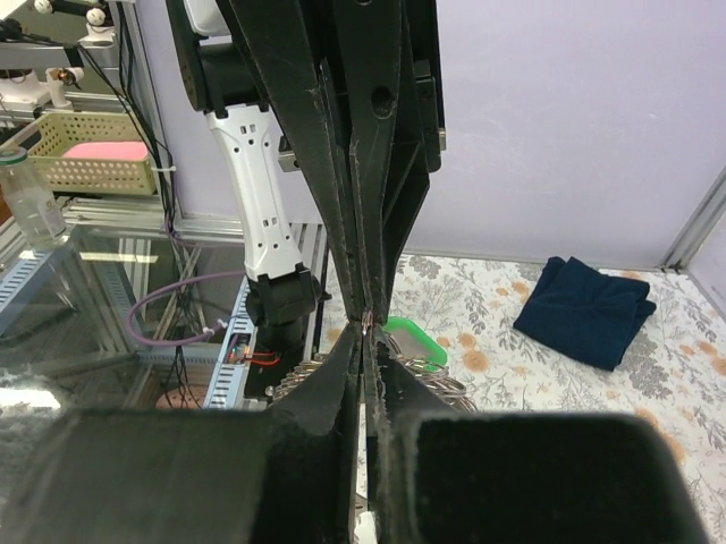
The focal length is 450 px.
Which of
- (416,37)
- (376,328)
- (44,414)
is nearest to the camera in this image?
(376,328)

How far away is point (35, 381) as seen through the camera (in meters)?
0.575

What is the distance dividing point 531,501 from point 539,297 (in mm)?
764

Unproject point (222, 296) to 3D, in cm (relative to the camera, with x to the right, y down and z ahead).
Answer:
(-23.6, 3.2, 72.8)

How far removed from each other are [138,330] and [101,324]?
6.0 centimetres

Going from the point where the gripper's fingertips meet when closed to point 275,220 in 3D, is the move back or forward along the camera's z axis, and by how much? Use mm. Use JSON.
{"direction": "forward", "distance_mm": 372}

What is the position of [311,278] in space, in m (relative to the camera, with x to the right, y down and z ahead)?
(-0.071, 0.001, 0.571)

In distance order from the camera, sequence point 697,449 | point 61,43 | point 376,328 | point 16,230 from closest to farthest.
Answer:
point 376,328 < point 697,449 < point 61,43 < point 16,230

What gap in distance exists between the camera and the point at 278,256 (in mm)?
533

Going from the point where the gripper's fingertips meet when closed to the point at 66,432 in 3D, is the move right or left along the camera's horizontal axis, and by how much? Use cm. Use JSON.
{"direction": "left", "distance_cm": 2.2}

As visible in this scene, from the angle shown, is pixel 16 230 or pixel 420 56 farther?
pixel 16 230

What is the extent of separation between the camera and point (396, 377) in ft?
0.315

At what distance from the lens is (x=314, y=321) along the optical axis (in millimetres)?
689

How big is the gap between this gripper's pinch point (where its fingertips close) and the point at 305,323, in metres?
0.522

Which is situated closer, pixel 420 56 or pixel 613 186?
pixel 420 56

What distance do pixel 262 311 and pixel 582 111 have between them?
0.608m

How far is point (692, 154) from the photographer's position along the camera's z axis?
77.6 cm

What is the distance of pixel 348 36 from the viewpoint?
13.7 centimetres

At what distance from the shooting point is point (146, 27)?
25.55 inches

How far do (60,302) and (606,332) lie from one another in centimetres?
84.8

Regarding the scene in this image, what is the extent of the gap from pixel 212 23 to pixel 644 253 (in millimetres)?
908

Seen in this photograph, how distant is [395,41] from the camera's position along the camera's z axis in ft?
0.452

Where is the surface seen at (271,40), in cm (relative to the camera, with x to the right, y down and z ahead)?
(-3.0, -7.5, 14.0)

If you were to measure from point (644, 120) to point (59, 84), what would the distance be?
137.5 cm

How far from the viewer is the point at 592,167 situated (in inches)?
31.34

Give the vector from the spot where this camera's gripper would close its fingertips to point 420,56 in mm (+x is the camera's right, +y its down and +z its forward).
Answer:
(22, -106, 26)

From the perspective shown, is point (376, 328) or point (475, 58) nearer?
point (376, 328)
